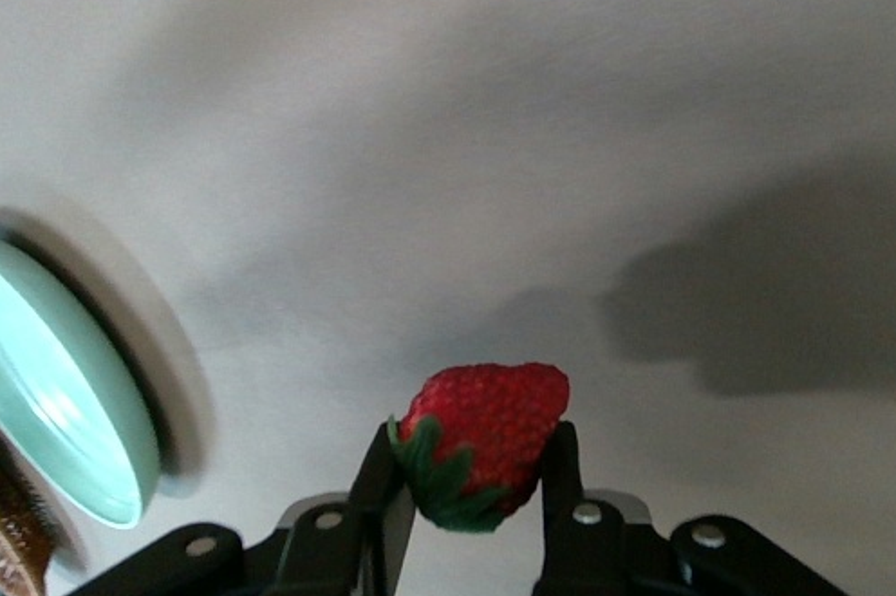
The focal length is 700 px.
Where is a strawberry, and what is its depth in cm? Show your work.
Pixel: (476, 428)
Opposite edges: (478, 365), (478, 531)
Span in pixels = 531 - 365 = 166 px
True span ≈ 3.3 cm
Depth = focal length * true span / span in pixels = 700 * 3.3 / 166 = 13.9 cm
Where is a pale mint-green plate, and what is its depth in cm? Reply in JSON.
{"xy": [31, 349], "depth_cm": 43.5}
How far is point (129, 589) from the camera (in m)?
0.098
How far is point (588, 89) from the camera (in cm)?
16.5
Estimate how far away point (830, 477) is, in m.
0.176
